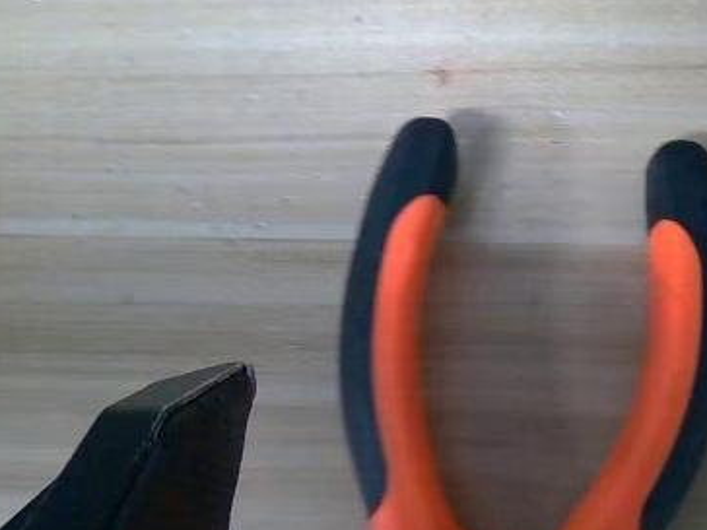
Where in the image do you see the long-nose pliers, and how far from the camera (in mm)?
[587, 529], 109 mm

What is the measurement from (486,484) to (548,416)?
16 millimetres

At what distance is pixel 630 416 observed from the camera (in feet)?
0.38

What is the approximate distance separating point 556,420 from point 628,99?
6.3 centimetres

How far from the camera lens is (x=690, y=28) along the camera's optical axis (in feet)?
0.48

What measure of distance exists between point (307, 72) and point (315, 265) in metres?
0.04

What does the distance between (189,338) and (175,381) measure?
6.3 cm

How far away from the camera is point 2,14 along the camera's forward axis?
0.609ft

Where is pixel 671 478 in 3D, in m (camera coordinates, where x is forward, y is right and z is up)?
(0.110, 0.048, -0.033)

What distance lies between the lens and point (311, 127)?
6.26 inches

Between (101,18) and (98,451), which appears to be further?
(101,18)

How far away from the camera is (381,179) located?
0.14m

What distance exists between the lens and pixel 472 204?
0.481 ft

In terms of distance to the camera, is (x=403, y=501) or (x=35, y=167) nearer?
(x=403, y=501)

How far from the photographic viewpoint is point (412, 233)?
132 mm

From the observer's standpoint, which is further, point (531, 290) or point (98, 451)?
point (531, 290)

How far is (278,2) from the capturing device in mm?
169

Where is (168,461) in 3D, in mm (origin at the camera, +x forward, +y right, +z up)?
(73, -17, -19)
